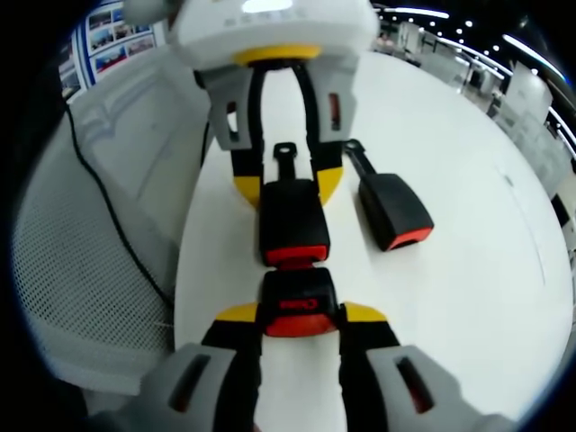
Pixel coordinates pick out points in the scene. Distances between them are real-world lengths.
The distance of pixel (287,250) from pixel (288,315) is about four centimetres.
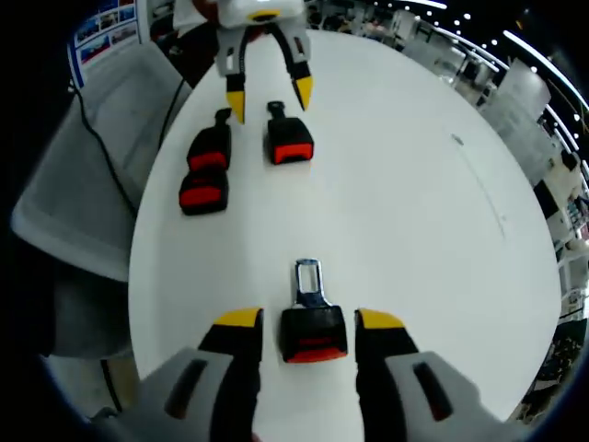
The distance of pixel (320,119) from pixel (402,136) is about fifteen centimetres.
